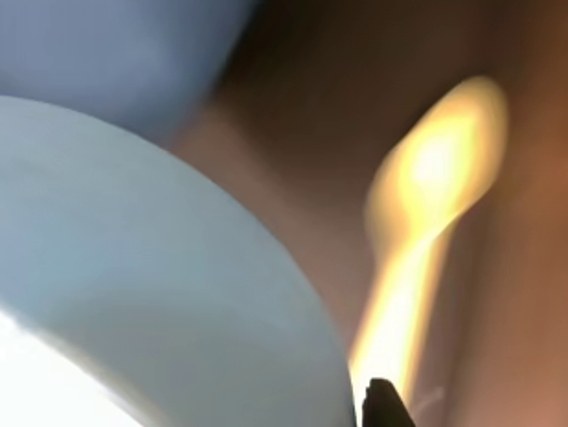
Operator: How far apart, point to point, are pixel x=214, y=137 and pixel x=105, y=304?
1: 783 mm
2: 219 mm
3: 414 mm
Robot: 2
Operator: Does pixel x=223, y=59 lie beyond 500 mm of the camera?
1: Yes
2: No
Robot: 2
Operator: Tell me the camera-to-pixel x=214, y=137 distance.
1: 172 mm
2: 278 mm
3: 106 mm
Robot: 2
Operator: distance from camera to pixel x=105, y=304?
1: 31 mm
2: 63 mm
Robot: 2
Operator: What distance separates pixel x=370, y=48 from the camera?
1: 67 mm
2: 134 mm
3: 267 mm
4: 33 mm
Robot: 3
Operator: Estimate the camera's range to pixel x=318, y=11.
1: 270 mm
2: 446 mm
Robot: 1
